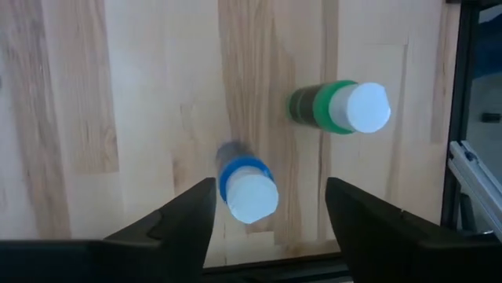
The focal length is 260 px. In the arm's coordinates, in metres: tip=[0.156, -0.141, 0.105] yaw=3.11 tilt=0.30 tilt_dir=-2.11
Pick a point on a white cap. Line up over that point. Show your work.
White cap: at (245, 182)
Where the gripper would land: (265, 176)
Gap right in the image ≈ -0.011 m
Gap up in the image ≈ -0.003 m
Image right, in the arm's axes = (cos(yaw), sin(yaw)) = (cos(3.11), sin(3.11)) = (-1.000, 0.032)
Image up, in the arm's axes = (-sin(yaw), cos(yaw)) = (-0.032, -1.000)
Move = gap right · image right + gap up · image up = -0.011 · (-1.000, 0.032) + (-0.003) · (-0.032, -1.000) = (0.011, 0.003) m
Goal = tip + move = (0.156, -0.141) + (0.011, 0.003) = (0.167, -0.138) m
Distance to move = √(0.011² + 0.003²) = 0.011 m
Already lined up (within 0.02 m)? 0.011 < 0.02, so yes
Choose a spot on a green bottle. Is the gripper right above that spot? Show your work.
Green bottle: at (338, 108)
Where the gripper would land: (265, 176)
Gap right in the image ≈ 0.044 m
Gap up in the image ≈ 0.036 m
Image right, in the arm's axes = (cos(yaw), sin(yaw)) = (cos(3.11), sin(3.11)) = (-1.000, 0.032)
Image up, in the arm's axes = (-sin(yaw), cos(yaw)) = (-0.032, -1.000)
Move = gap right · image right + gap up · image up = 0.044 · (-1.000, 0.032) + 0.036 · (-0.032, -1.000) = (-0.045, -0.035) m
Goal = tip + move = (0.156, -0.141) + (-0.045, -0.035) = (0.111, -0.176) m
Distance to move = √((-0.045)² + (-0.035)²) = 0.057 m
Lined up (within 0.02 m)? 0.057 ≥ 0.02, so no
